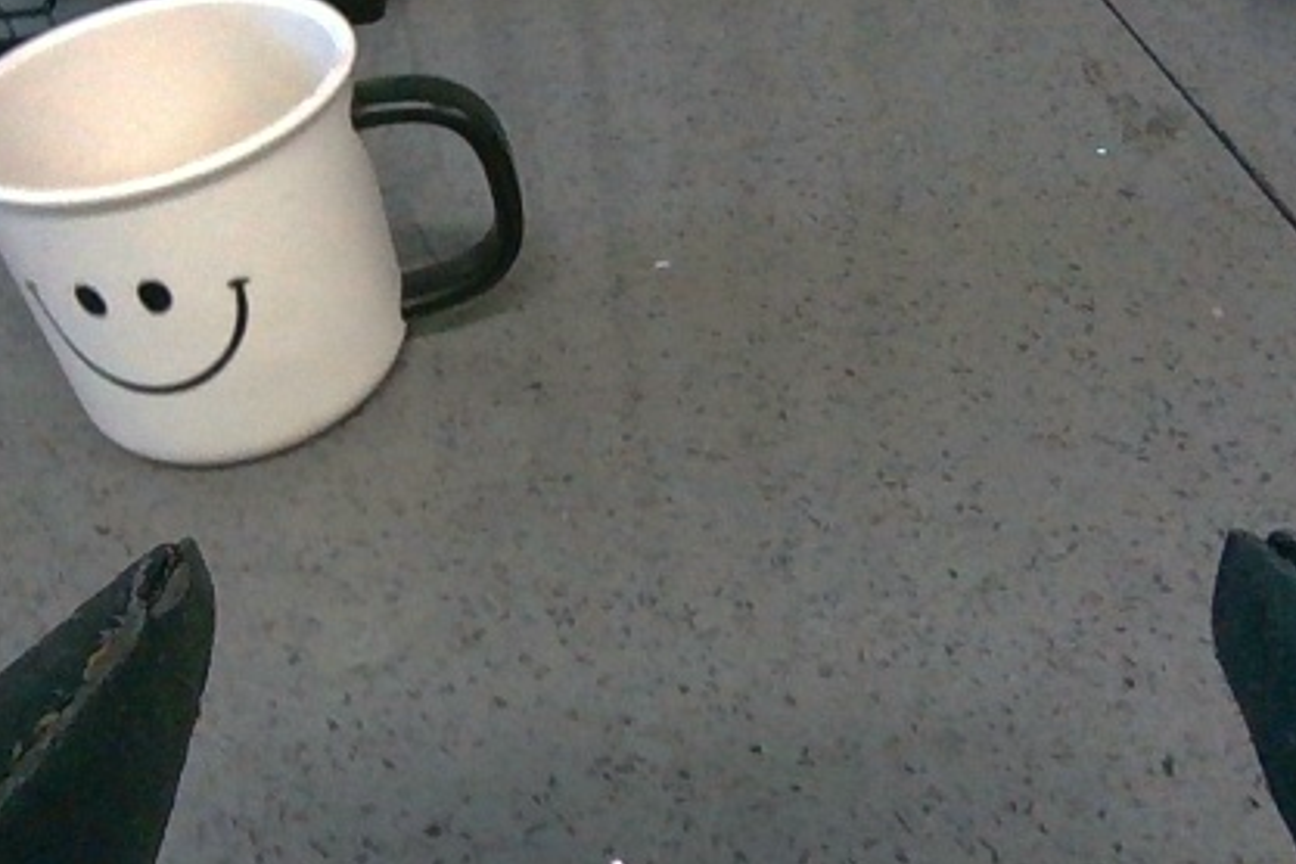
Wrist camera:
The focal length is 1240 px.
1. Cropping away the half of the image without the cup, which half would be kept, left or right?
left
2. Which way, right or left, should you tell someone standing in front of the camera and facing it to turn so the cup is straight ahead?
right
